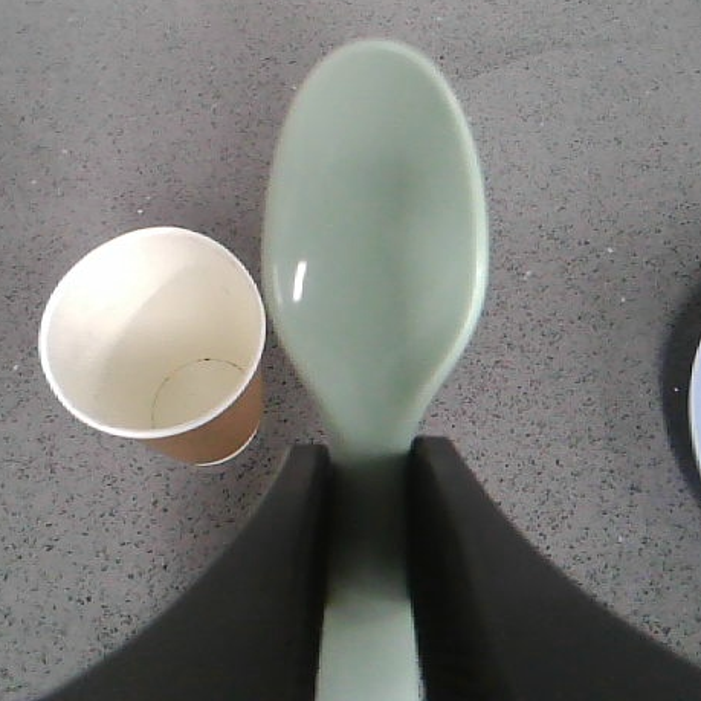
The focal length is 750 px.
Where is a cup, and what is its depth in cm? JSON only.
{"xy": [153, 330], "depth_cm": 37.7}
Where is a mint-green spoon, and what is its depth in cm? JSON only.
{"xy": [376, 216], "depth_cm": 12.3}
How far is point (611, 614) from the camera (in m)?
0.07
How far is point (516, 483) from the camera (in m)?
0.40
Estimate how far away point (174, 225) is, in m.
0.47
